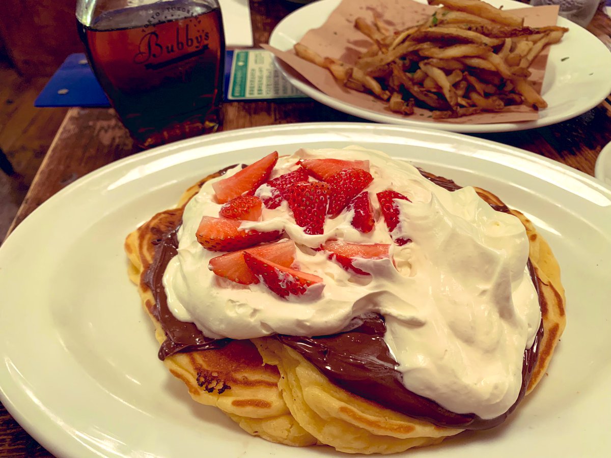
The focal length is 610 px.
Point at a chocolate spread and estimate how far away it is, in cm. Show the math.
Position in the image: (334, 351)
Edges: (144, 284), (520, 400)
Size in the image = √((520 - 144)² + (400 - 284)²) = 393 px
True size ≈ 15.6 cm
Distance from the camera = focal length × true size / size in the image = 610 × 15.6 / 393 = 24.2 cm
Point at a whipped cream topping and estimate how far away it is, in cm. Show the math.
Position in the image: (413, 293)
Edges: (178, 247), (538, 314)
Size in the image = √((538 - 178)² + (314 - 247)²) = 366 px
True size ≈ 14.9 cm
Distance from the camera = focal length × true size / size in the image = 610 × 14.9 / 366 = 24.8 cm
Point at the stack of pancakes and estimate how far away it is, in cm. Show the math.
Position in the image: (293, 379)
Edges: (162, 355), (544, 373)
Size in the image = √((544 - 162)² + (373 - 355)²) = 382 px
True size ≈ 15.8 cm
Distance from the camera = focal length × true size / size in the image = 610 × 15.8 / 382 = 25.2 cm
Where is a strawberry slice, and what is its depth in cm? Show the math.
Position in the image: (240, 266)
Edges: (213, 271), (294, 249)
Size in the image = √((294 - 213)² + (271 - 249)²) = 84 px
True size ≈ 3.5 cm
Distance from the camera = focal length × true size / size in the image = 610 × 3.5 / 84 = 25.4 cm
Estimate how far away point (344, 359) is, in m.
0.239
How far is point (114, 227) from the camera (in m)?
0.340
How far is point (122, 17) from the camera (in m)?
0.362
